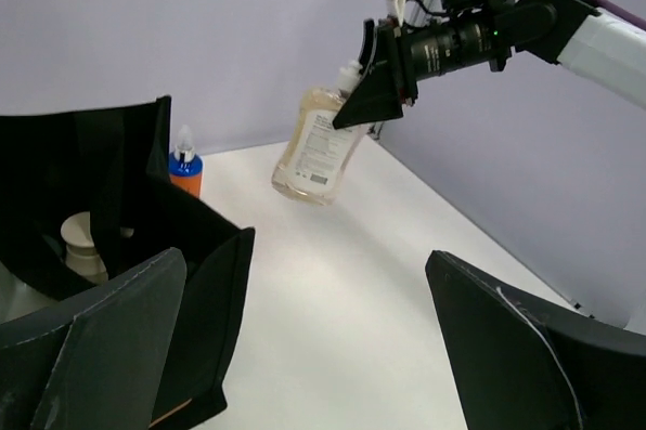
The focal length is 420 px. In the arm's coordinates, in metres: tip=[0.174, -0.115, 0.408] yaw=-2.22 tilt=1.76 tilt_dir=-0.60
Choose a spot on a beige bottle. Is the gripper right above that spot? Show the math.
Beige bottle: at (81, 251)
Spot straight below the gripper: below the image
Offset right in the image: about -0.167 m
Offset up in the image: about 0.175 m
Image right, in the arm's axes = (cos(yaw), sin(yaw)) = (cos(-2.22), sin(-2.22)) = (-0.605, -0.797)
Image up, in the arm's axes = (-sin(yaw), cos(yaw)) = (0.797, -0.605)
Move = offset right * image right + offset up * image up = -0.167 * (-0.605, -0.797) + 0.175 * (0.797, -0.605) = (0.241, 0.027) m
Goal = tip + move = (0.174, -0.115) + (0.241, 0.027) = (0.415, -0.088) m
Length of the move = sqrt(0.241^2 + 0.027^2) = 0.243 m
Lined up (within 0.02 m)? 0.243 >= 0.02, so no
